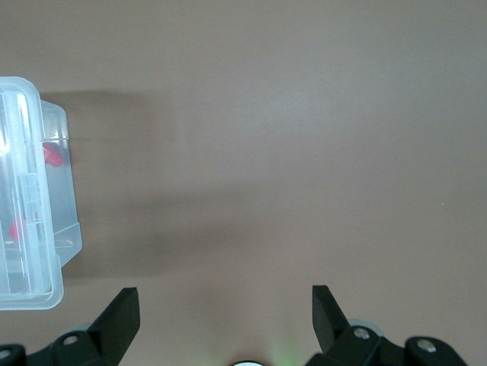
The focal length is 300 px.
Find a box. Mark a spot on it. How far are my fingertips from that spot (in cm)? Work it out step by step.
Where the fingertips would meet: at (226, 291), depth ≈ 16.4 cm
Box: at (39, 225), depth ≈ 52.2 cm
Ahead = object depth − fingertip depth = 52.2 − 16.4 = 35.8 cm
Right of the fingertips ≈ -35.7 cm
Down from the fingertips ≈ 1.4 cm
Distance = √(ahead² + right² + down²) = √(35.8² + (-35.7)² + 1.4²) = 50.6 cm
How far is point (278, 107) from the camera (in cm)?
62.9
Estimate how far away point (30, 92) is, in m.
0.466
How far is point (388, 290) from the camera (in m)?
0.685
